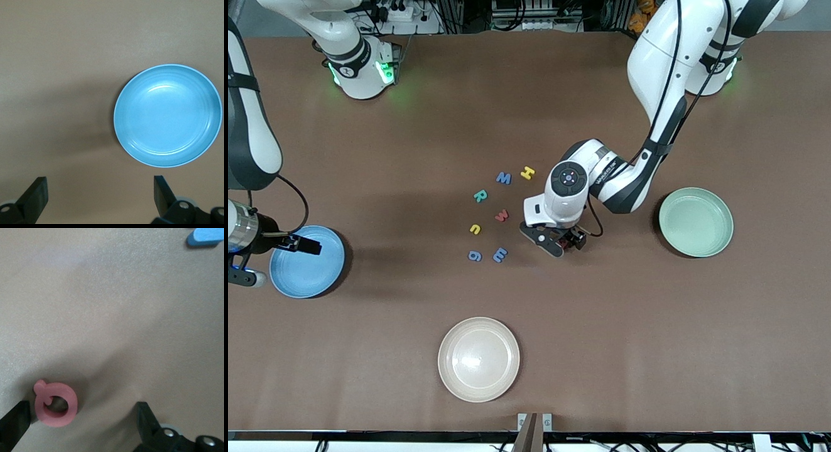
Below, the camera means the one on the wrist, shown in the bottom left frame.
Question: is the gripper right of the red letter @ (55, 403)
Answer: yes

